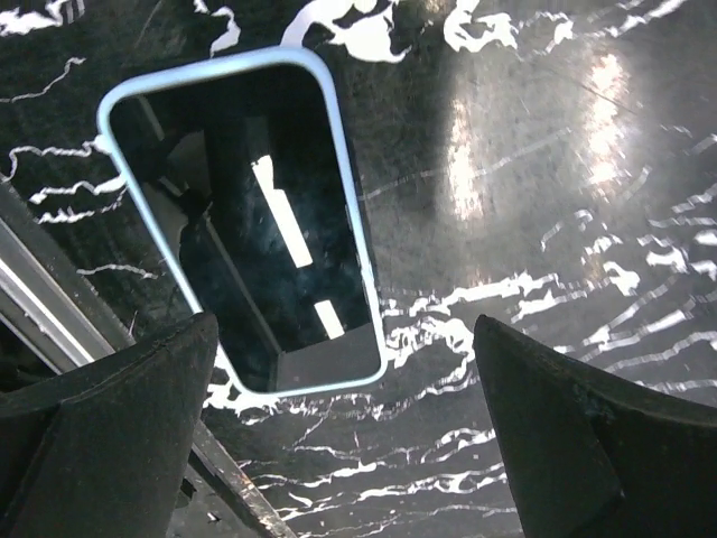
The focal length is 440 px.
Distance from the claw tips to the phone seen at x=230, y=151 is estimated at 7.4 centimeters.
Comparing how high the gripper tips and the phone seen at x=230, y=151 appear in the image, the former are lower.
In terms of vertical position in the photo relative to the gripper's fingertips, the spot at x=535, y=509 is further down.
